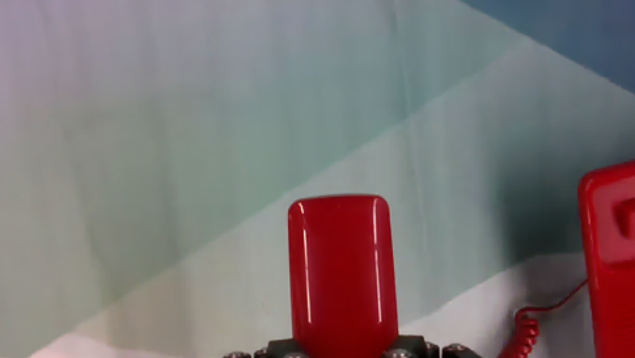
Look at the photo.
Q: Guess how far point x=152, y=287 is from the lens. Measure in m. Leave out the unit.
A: 0.397
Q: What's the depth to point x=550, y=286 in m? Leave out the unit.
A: 0.392
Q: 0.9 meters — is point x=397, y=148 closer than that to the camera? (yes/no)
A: yes
